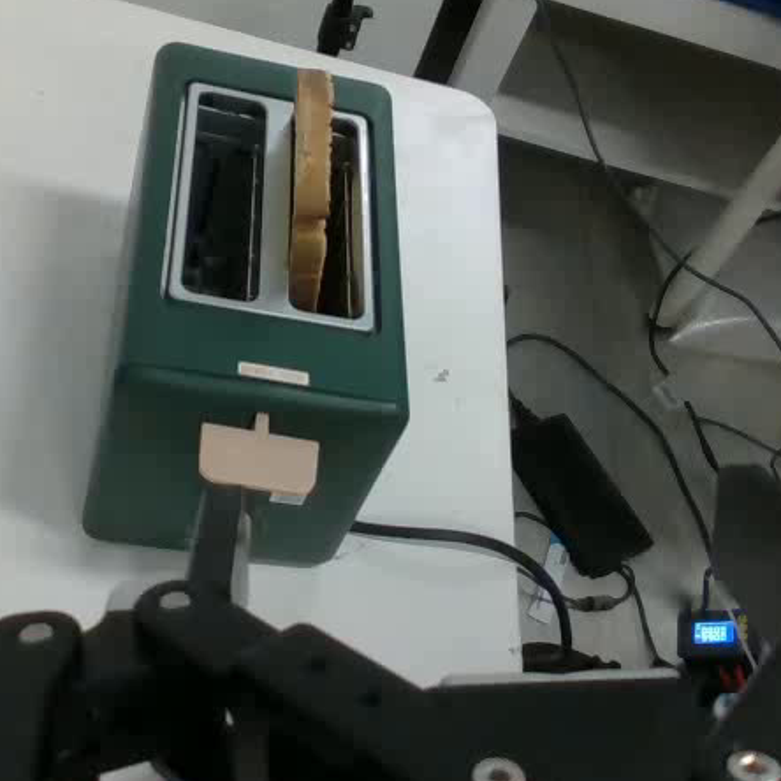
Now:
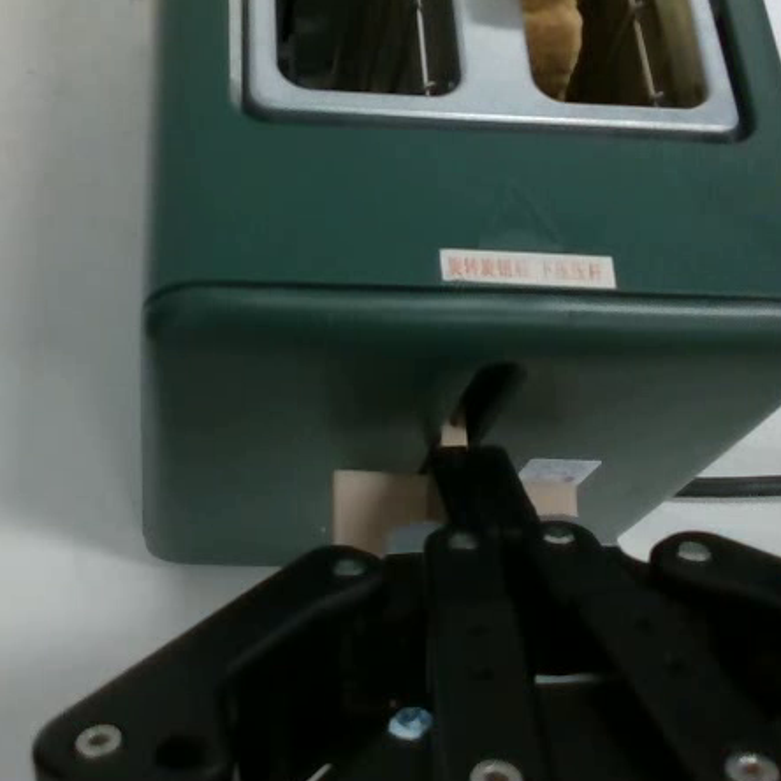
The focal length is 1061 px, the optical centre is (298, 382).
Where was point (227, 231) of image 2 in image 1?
[152, 344]
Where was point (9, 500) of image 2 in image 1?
[3, 496]
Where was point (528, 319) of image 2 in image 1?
[271, 393]
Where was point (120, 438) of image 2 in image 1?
[70, 470]
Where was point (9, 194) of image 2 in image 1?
[20, 328]
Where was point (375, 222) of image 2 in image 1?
[213, 348]
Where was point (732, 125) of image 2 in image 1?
[370, 327]
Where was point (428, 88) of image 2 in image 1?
[248, 298]
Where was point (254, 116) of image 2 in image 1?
[169, 301]
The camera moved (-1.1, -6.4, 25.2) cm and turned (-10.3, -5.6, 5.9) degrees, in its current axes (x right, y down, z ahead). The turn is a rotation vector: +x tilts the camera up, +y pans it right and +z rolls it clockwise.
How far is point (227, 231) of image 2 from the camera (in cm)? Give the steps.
Same point in image 1: (152, 344)
Lens distortion: small
With the camera's turn undone = (152, 344) rotated by (10.3, 5.6, -5.9) degrees = (242, 161)
Parallax in y = 161 - 231 = -70 px
Pixels from centre = 161 - 382 = -221 px
Depth = (focal length * move down - pixels from centre * move ahead) / parallax = (1061 * (-6.4) - (-221) * 25.2) / (-70) = (-6790.4 - (-5569.2)) / (-70) = -1221.2 / (-70) = 17.4 cm
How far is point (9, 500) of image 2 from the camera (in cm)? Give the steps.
Same point in image 1: (3, 496)
Lens distortion: small
With the camera's turn undone = (3, 496) rotated by (10.3, 5.6, -5.9) degrees = (117, 328)
Parallax in y = 328 - 500 = -172 px
Pixels from centre = 328 - 382 = -54 px
Depth = (focal length * move down - pixels from centre * move ahead) / parallax = (1061 * (-6.4) - (-54) * 25.2) / (-172) = (-6790.4 - (-1360.8)) / (-172) = -5429.6 / (-172) = 31.6 cm
